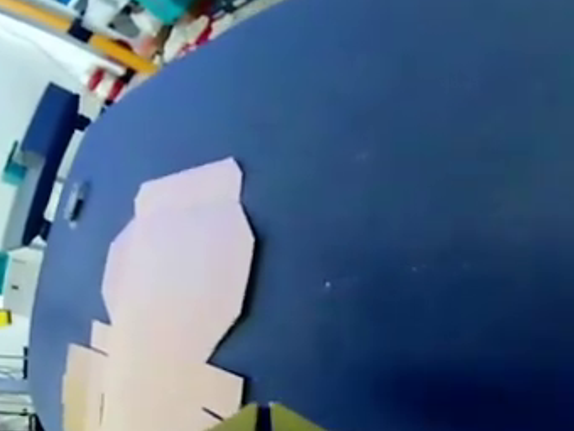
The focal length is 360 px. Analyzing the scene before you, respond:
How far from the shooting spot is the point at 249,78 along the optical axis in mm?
363

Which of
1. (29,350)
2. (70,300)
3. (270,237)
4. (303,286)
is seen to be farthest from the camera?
(29,350)

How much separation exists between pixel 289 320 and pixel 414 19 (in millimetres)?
259

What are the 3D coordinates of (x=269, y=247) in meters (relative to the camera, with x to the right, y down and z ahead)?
(-0.013, 0.024, 0.260)

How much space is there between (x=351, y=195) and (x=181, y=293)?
0.177 m

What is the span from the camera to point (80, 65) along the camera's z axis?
2.968m

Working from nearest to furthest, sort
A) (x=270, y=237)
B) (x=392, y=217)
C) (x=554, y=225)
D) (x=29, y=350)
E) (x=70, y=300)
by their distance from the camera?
(x=554, y=225) < (x=392, y=217) < (x=270, y=237) < (x=70, y=300) < (x=29, y=350)

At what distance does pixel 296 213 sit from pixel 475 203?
12.5 centimetres

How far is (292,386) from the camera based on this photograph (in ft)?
0.677

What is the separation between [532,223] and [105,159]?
0.651 meters

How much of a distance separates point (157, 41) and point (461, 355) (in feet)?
9.985

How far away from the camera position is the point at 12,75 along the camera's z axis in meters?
2.374

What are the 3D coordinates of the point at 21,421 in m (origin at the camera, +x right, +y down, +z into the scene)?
(-1.894, 1.393, 1.655)

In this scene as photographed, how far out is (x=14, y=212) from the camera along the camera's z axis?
155.4cm

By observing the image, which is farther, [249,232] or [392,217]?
[249,232]

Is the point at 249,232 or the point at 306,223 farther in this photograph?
the point at 249,232

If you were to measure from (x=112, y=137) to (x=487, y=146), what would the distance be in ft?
2.082

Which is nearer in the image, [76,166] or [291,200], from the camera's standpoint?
[291,200]

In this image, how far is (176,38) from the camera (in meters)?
2.384

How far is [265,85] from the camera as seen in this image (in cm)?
33.8

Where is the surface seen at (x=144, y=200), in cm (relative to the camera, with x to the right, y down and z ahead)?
(-17.5, -2.2, 41.2)

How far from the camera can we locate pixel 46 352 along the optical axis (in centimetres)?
53.9

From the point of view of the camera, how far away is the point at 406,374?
168mm
